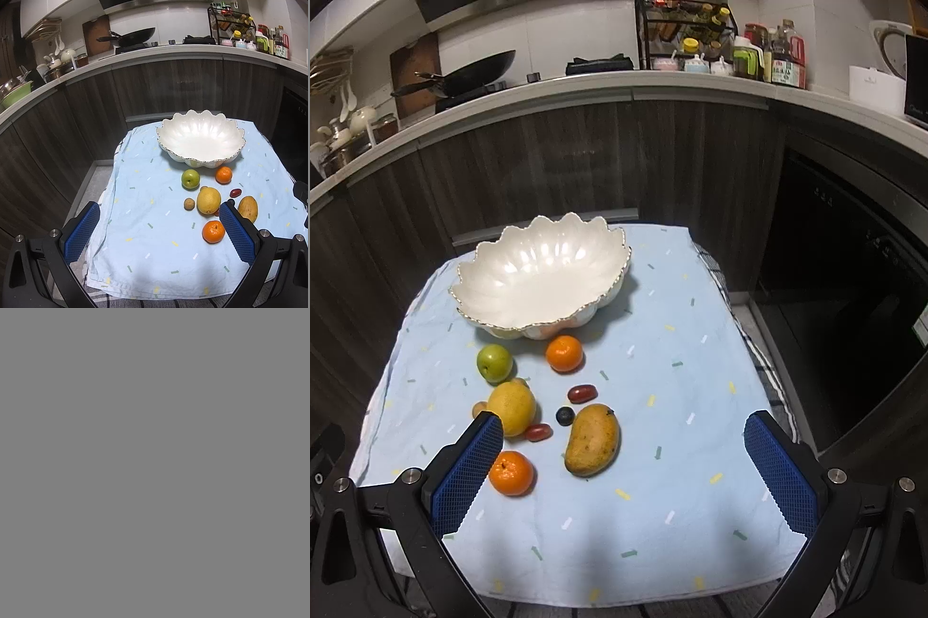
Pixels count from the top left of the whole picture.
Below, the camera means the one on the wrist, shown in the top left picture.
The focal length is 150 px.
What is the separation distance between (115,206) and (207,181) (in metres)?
0.25

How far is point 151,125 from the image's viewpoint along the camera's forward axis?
2.040ft

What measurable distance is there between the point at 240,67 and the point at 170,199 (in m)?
0.74

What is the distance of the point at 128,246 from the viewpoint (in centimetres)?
26.0

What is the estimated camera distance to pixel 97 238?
27.2cm

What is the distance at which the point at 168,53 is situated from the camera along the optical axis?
59.2 centimetres

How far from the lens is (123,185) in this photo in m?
0.39

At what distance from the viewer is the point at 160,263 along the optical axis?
22.2cm

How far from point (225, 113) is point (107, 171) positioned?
96.4 centimetres

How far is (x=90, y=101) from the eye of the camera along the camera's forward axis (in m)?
0.81

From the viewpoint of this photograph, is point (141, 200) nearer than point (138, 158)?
Yes

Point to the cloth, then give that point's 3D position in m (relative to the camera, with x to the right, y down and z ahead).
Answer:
(142, 237), at (-0.026, 0.176, 0.273)

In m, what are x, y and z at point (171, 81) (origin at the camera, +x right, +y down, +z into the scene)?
(0.088, -0.381, 0.695)

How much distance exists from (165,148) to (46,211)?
28.78 inches

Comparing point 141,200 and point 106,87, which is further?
point 106,87

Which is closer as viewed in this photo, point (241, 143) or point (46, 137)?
point (241, 143)

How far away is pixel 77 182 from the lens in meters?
0.92

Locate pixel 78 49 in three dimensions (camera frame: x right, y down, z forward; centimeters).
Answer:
(-72.1, -100.2, 98.0)
